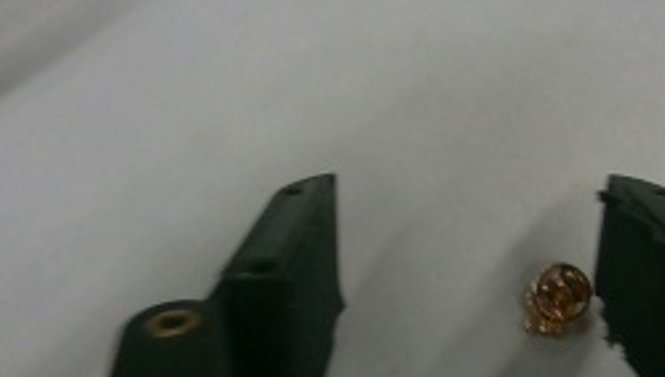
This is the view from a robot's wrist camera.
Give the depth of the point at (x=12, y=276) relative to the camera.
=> 13 centimetres
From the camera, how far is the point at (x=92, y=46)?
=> 15 centimetres
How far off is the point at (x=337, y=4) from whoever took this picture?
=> 15 centimetres
